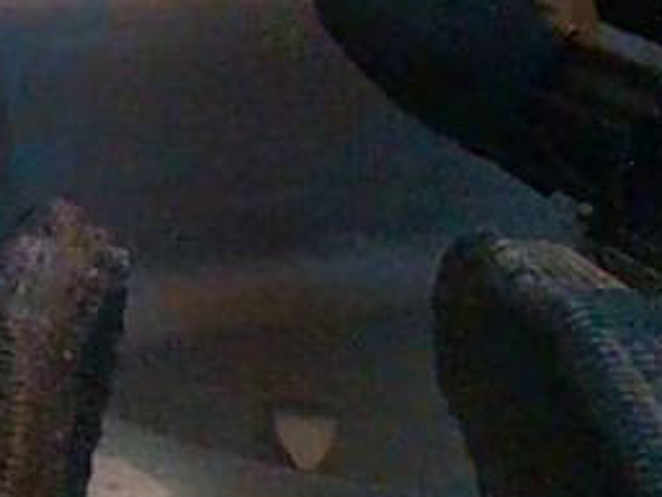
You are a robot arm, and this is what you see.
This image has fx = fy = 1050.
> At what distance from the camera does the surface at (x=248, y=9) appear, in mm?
517 mm
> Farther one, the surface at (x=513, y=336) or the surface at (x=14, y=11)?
the surface at (x=14, y=11)
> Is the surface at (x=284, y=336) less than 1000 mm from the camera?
yes
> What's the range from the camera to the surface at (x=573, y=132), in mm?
171 mm
